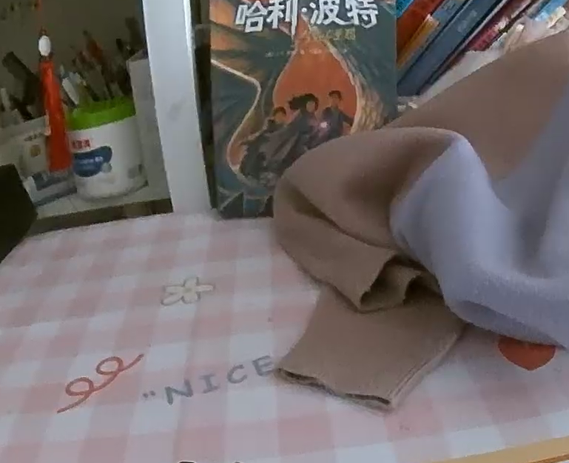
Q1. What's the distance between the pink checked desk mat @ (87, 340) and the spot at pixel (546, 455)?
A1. 0.286 m

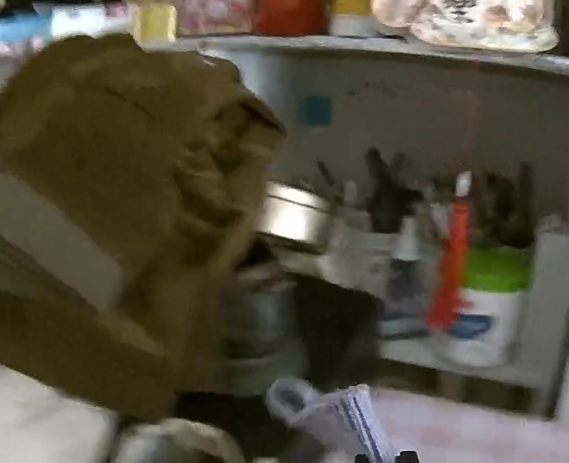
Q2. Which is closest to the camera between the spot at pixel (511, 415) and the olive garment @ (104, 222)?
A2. The olive garment @ (104, 222)

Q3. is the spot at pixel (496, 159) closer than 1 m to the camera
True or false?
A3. True

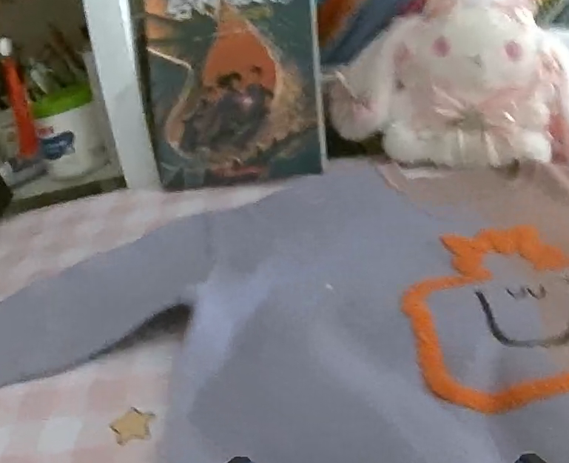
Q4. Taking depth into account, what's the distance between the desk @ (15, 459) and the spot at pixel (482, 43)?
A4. 0.460 m

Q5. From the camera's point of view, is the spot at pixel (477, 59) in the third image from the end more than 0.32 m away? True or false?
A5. True

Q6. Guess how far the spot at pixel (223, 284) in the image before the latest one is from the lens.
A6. 0.357 m

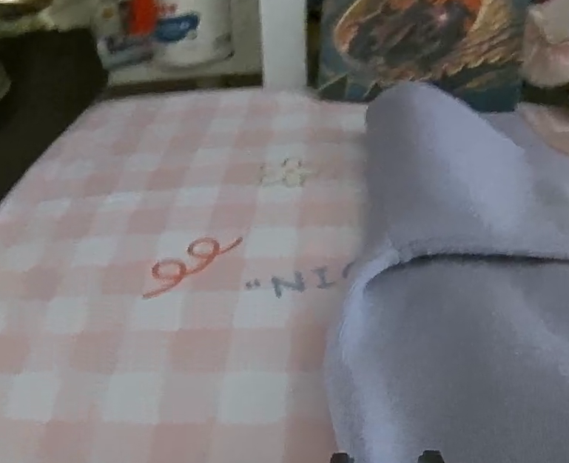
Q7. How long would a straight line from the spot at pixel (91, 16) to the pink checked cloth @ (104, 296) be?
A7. 0.442 m

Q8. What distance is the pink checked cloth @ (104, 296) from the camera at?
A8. 0.276 m

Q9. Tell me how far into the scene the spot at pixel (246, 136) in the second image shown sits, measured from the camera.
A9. 0.444 m

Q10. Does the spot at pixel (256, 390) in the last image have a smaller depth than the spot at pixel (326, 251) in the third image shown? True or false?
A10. True

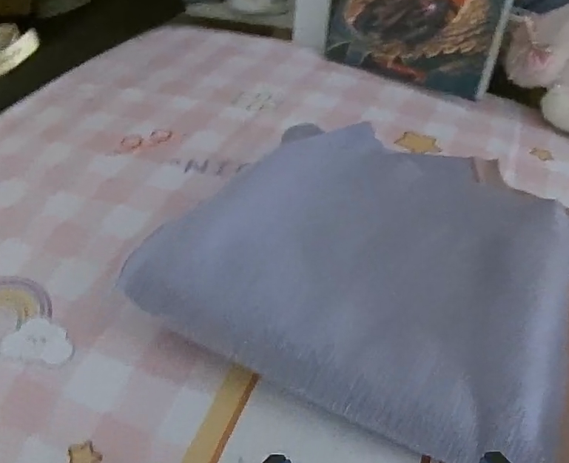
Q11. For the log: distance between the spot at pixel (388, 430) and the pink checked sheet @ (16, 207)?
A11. 0.276 m

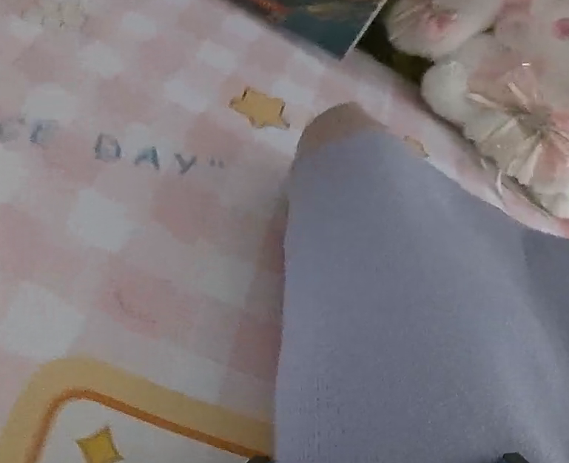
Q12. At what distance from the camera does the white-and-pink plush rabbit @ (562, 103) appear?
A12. 0.338 m

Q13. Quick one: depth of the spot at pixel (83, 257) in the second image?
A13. 0.308 m

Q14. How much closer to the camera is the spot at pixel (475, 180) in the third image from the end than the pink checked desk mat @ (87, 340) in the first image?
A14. 0.049 m

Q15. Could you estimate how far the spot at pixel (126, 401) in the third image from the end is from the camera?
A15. 0.220 m

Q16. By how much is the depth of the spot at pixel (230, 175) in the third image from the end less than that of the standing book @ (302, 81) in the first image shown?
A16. 0.097 m

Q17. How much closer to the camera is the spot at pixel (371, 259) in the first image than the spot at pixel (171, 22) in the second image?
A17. 0.244 m

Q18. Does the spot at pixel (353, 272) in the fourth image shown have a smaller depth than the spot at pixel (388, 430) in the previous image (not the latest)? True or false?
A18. False

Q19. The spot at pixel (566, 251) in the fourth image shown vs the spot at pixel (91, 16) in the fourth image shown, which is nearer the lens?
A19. The spot at pixel (566, 251) in the fourth image shown

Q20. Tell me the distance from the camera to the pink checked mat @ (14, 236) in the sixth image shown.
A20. 0.184 m

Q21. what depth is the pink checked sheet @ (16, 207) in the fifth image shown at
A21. 0.339 m

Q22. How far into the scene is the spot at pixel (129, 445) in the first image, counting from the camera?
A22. 0.255 m

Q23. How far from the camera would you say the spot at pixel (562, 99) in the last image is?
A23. 0.337 m

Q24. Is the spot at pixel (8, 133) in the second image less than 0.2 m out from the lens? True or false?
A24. False

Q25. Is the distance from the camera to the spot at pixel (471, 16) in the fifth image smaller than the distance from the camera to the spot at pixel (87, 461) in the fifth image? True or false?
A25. False

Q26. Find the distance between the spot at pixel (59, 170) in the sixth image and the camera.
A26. 0.213 m

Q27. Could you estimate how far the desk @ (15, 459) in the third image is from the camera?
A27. 0.266 m

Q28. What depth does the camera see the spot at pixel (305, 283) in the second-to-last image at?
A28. 0.239 m

